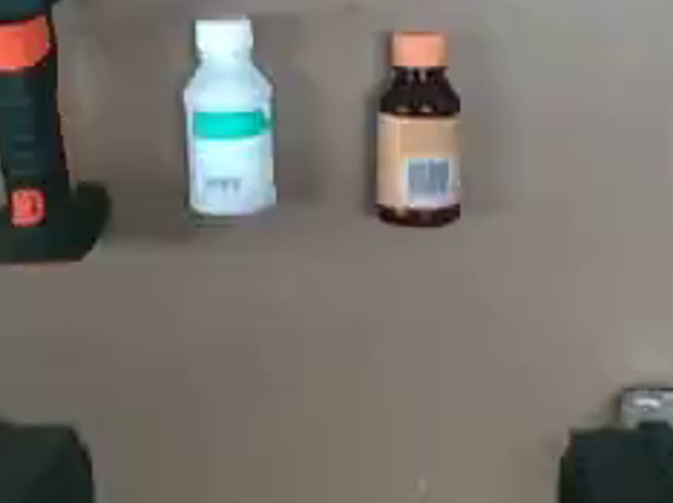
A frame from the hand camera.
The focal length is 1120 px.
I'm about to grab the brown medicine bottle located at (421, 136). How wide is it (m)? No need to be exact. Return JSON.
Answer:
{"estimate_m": 0.04}
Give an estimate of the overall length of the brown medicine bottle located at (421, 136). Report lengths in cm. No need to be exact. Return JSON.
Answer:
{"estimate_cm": 10}
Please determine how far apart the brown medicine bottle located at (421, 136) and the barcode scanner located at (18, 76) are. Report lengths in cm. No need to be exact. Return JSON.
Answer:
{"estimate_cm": 20}
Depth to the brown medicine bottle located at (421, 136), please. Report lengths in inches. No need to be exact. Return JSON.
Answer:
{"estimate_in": 22}
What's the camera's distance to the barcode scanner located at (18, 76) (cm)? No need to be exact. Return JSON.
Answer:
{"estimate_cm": 52}
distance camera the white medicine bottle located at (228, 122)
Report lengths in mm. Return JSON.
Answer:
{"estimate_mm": 560}
